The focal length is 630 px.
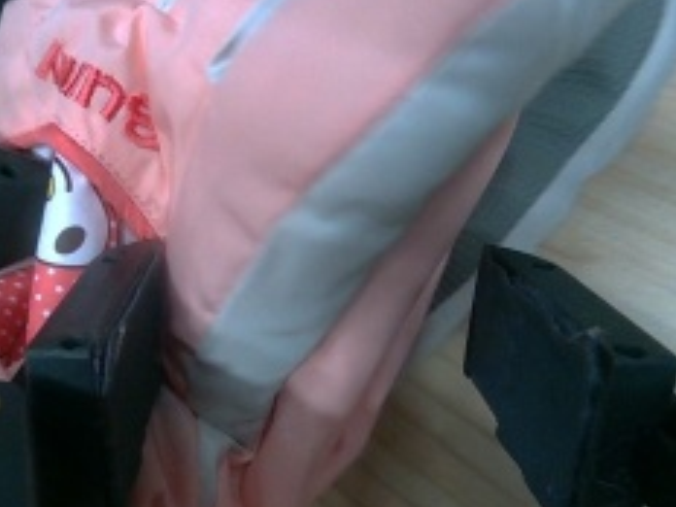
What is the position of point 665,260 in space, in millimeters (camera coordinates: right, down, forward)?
(66, 2, 138)

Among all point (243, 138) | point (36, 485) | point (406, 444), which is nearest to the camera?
point (36, 485)

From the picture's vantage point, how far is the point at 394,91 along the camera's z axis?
0.225 ft

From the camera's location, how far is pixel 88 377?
63 mm

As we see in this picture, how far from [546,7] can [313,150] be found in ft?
0.105

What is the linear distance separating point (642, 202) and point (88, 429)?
0.405 ft

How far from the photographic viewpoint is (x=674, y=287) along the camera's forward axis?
13.6cm

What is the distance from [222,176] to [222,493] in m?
0.043

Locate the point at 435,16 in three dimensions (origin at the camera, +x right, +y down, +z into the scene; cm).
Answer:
(1.0, -2.4, 6.7)

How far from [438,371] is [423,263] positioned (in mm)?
59

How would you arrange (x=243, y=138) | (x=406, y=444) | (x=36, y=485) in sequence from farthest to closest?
(x=406, y=444), (x=243, y=138), (x=36, y=485)

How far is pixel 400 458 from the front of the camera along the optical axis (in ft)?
0.426

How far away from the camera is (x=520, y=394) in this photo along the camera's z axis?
8.8cm

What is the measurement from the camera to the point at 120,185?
0.091 meters

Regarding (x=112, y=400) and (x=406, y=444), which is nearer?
(x=112, y=400)

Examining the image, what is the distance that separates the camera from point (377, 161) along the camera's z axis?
0.068 m

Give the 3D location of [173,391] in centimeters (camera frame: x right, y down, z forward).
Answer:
(-2.3, 1.9, 8.6)

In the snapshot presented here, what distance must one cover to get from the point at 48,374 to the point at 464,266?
0.072m

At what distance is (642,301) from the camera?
13.6cm

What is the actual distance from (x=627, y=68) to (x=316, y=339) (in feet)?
0.262

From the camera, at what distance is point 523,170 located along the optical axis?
0.119 metres

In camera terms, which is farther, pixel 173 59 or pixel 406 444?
pixel 406 444
